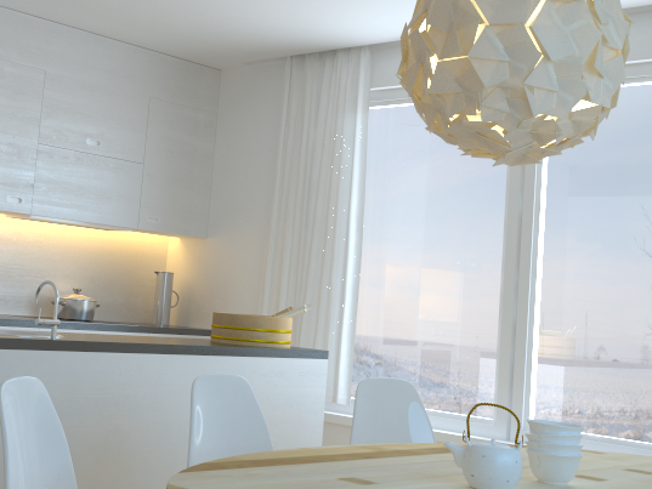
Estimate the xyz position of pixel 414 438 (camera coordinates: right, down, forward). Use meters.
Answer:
(0.33, 0.73, 4.13)

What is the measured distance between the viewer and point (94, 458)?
159 inches

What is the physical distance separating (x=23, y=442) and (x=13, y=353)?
3.47 ft

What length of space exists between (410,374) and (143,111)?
7.71 ft

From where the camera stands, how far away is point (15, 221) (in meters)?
6.48

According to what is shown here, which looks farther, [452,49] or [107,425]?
[107,425]

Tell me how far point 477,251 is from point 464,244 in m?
0.10

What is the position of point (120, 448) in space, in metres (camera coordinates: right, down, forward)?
(-0.79, 0.78, 4.13)

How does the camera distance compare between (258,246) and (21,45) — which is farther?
(258,246)

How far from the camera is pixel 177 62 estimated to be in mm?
6949

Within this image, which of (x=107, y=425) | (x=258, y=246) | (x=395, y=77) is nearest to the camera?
(x=107, y=425)

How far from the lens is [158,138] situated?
6.84m

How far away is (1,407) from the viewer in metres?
2.64

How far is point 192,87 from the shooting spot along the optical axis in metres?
7.05

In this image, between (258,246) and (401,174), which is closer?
(401,174)

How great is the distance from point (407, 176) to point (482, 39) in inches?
136

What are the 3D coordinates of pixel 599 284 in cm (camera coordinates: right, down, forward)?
(135, 19, 544)

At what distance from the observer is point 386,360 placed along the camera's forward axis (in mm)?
6236

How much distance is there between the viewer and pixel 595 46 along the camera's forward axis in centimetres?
284

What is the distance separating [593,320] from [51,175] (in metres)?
3.13

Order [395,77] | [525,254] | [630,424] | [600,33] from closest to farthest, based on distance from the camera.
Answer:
[600,33]
[630,424]
[525,254]
[395,77]

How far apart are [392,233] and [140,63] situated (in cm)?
194

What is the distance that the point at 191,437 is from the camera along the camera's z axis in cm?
339
